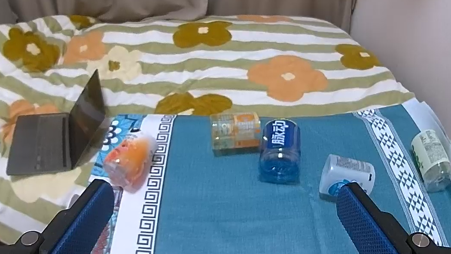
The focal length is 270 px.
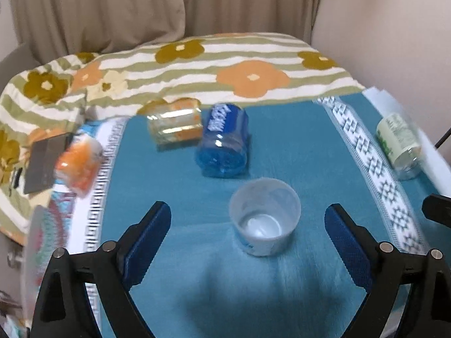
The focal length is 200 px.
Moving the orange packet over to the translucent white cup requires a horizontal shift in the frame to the right.
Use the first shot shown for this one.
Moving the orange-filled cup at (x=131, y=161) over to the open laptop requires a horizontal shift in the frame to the left.
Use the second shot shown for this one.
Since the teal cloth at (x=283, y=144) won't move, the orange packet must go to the right in the image to meet it.
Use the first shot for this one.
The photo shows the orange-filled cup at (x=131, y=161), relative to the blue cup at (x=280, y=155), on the left.
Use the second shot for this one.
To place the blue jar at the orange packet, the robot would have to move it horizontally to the left in the image.
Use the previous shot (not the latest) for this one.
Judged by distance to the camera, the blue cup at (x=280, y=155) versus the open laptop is closer.
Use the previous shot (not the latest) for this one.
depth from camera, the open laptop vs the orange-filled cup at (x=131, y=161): farther
